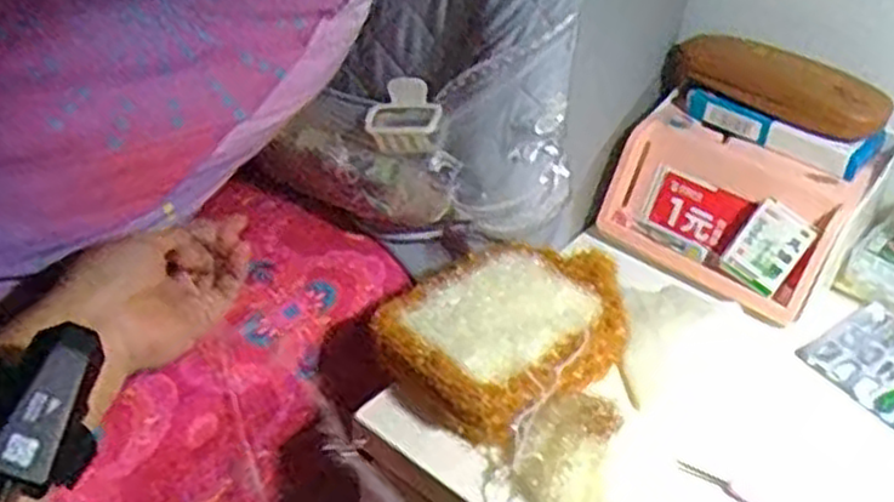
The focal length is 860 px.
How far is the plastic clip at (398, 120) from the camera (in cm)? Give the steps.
Opposite edges: (365, 116), (442, 115)
True size ≈ 5.1 cm
Size in pixels = sqrt((442 - 365)^2 + (116 - 115)^2) = 77 px
Depth = focal length * true size / size in pixels = 860 * 5.1 / 77 = 57.0 cm
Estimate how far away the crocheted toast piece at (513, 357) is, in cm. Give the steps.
Opposite edges: (398, 390), (616, 264)
True size ≈ 15.9 cm
Size in pixels = sqrt((616 - 398)^2 + (390 - 264)^2) = 252 px
Depth = focal length * true size / size in pixels = 860 * 15.9 / 252 = 54.3 cm
